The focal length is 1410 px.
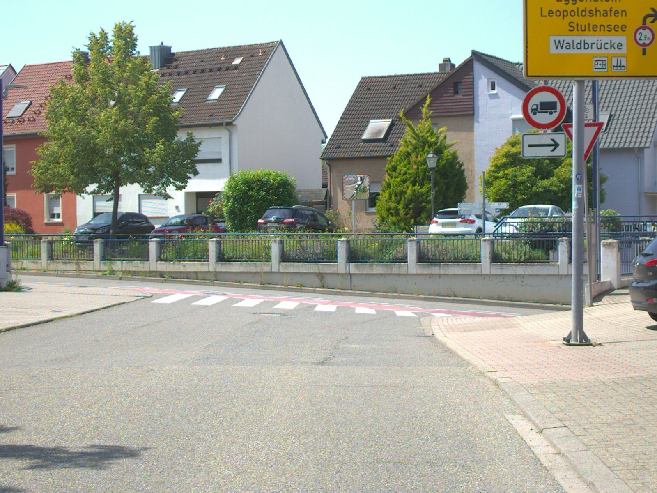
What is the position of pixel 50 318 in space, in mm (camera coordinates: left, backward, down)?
(5033, -25435, 1296)

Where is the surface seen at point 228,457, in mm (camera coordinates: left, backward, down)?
(651, -9180, 1365)

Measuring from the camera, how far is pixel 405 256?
4756 cm

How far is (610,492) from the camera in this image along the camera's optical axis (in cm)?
797

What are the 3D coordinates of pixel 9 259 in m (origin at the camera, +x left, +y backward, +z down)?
(8.22, -36.24, 0.34)

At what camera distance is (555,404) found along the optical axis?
38.4ft

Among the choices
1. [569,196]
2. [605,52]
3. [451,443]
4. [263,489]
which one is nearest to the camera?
[263,489]

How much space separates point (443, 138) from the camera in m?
64.1

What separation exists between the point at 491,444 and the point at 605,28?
32.9ft

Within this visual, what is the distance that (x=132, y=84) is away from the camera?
2165 inches

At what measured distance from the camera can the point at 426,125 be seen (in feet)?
212

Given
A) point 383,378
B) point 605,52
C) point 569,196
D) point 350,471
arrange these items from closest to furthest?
point 350,471
point 383,378
point 605,52
point 569,196

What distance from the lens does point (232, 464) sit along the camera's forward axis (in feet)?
29.4

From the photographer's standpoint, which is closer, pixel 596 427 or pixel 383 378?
pixel 596 427

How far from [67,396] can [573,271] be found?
33.9 meters

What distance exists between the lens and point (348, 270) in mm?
48230

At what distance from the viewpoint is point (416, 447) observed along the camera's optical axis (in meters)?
9.67

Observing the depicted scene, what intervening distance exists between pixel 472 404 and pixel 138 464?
4051mm

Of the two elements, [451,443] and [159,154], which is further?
[159,154]

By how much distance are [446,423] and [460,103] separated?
191ft

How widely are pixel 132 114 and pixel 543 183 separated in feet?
58.2

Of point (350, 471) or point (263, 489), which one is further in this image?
point (350, 471)

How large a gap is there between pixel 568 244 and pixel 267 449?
37.5 m
